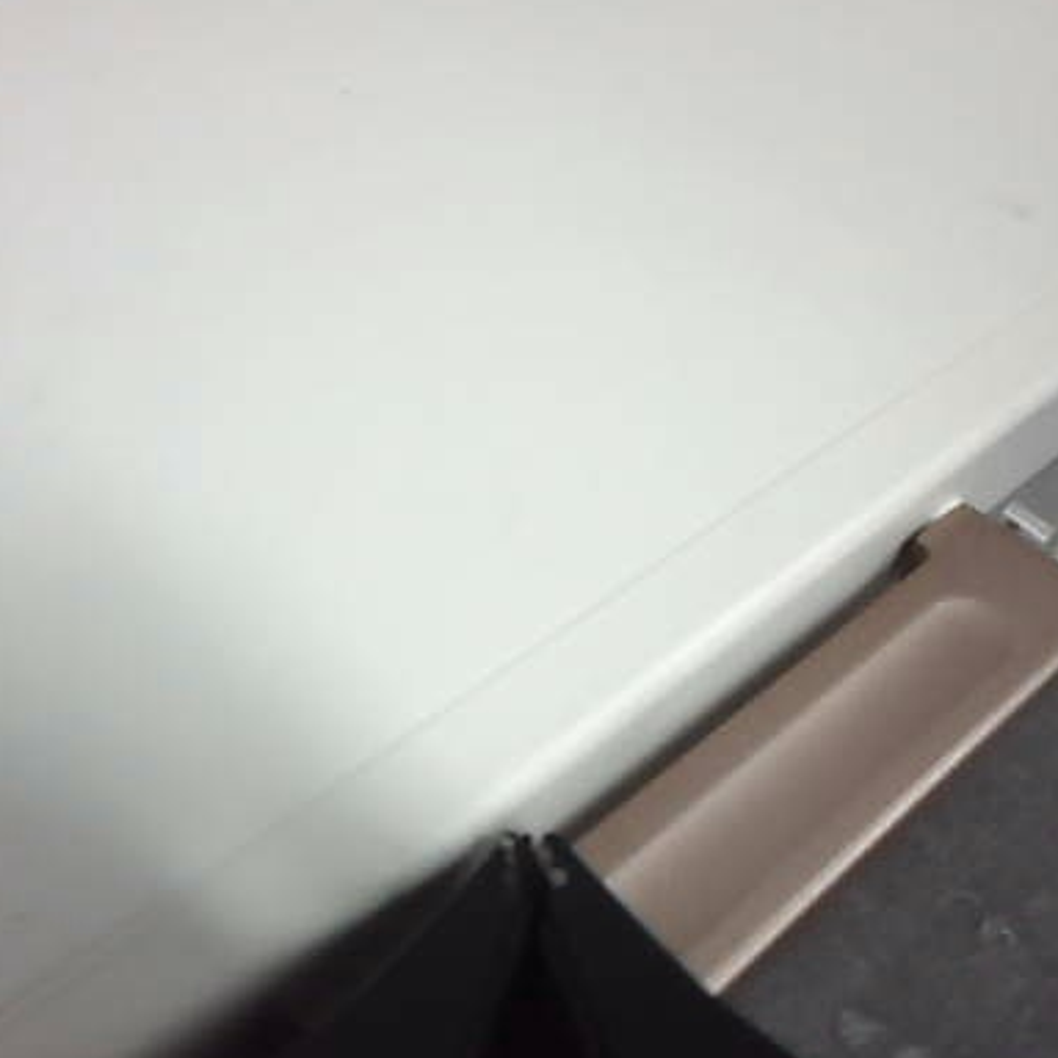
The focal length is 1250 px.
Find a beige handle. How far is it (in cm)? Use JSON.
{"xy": [736, 838], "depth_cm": 14.5}
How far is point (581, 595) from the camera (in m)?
0.149
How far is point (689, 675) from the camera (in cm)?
14.6
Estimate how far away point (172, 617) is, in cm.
14.2
